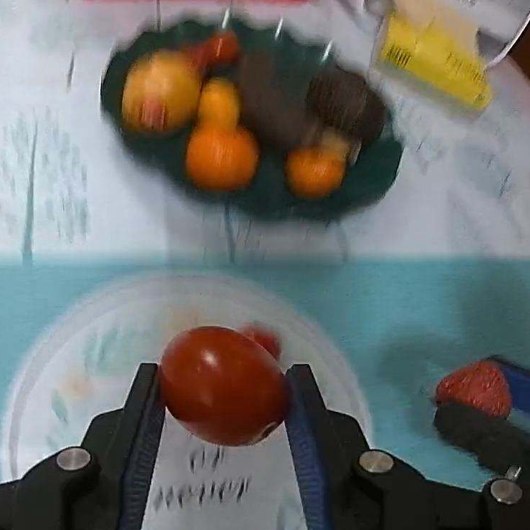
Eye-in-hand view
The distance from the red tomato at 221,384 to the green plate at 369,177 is 25.3 centimetres.
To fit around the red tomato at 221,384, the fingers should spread 3.6 centimetres.
